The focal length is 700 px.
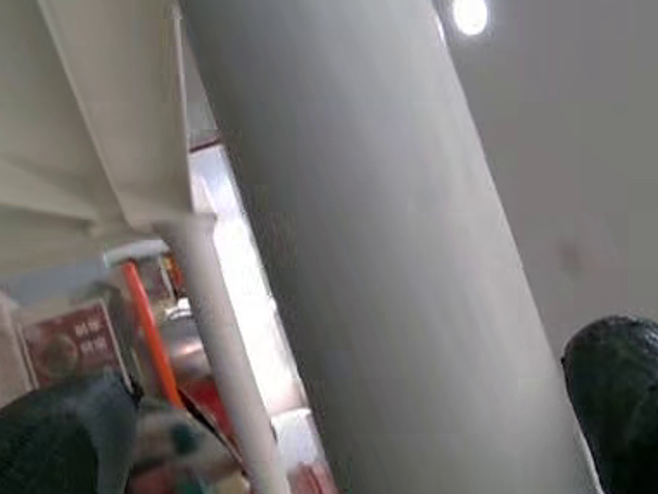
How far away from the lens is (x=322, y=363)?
0.09 m

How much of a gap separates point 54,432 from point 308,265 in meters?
0.04

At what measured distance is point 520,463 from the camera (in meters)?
0.08

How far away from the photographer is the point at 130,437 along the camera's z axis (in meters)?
0.09

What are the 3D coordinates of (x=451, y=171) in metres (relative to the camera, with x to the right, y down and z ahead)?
(0.015, -0.009, 0.087)

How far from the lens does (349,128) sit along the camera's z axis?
0.08m

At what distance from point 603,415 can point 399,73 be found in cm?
4.8

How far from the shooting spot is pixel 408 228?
0.273 ft

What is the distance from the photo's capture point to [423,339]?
83 millimetres

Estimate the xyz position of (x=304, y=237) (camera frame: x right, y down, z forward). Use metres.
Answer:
(-0.003, -0.001, 0.085)

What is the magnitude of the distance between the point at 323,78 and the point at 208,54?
1.7 centimetres

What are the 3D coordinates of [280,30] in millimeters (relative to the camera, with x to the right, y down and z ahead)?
(-6, -26, 84)

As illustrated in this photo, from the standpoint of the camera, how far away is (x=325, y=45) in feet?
0.28

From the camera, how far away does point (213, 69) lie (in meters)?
0.09

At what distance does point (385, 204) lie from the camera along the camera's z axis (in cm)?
8.3

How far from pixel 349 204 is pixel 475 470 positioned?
0.04 m

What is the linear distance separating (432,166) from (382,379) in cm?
2.6

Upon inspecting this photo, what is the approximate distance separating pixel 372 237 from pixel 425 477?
30 mm
